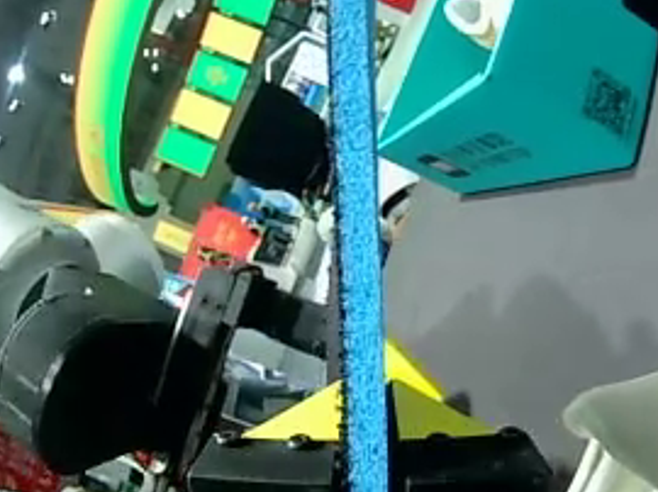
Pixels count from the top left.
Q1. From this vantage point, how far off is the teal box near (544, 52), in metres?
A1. Its depth is about 0.323 m.

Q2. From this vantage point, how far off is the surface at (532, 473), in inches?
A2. It's about 3.2 in away.

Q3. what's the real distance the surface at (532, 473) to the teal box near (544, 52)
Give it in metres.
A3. Around 0.322 m.

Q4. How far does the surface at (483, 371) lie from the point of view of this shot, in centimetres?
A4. Close to 46.0 cm.

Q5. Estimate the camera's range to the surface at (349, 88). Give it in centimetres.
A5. Looks like 7.3 cm.

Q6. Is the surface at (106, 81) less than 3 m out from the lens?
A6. Nope.

